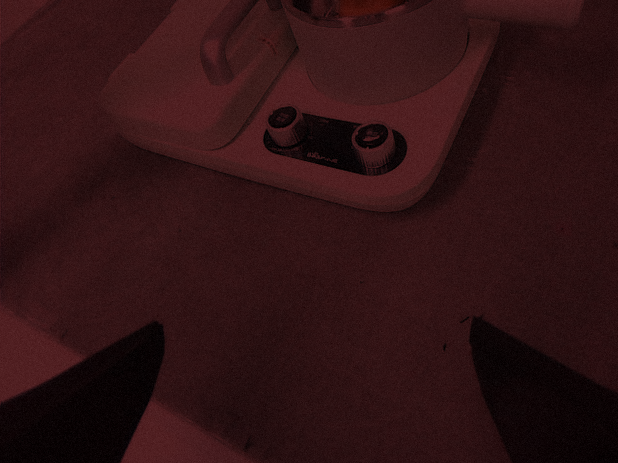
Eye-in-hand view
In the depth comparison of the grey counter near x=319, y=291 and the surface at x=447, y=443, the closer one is the surface at x=447, y=443.
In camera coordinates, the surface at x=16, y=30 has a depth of 79.1 cm.
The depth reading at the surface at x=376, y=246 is 37.7 cm.
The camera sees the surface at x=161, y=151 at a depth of 46.3 cm.
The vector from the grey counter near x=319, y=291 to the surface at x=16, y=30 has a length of 80.9 cm.
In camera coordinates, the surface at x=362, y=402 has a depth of 31.5 cm.
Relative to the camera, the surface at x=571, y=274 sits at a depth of 32.3 cm.
